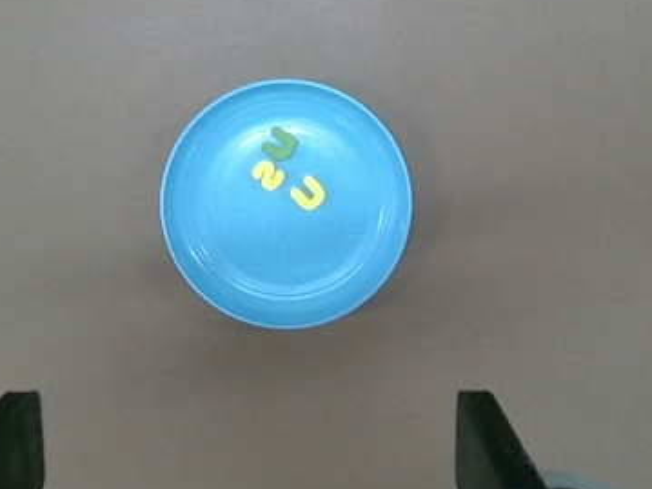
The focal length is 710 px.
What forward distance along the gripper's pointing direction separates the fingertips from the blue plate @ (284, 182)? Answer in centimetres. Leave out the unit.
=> 40.6
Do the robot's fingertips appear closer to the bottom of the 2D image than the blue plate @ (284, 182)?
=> yes
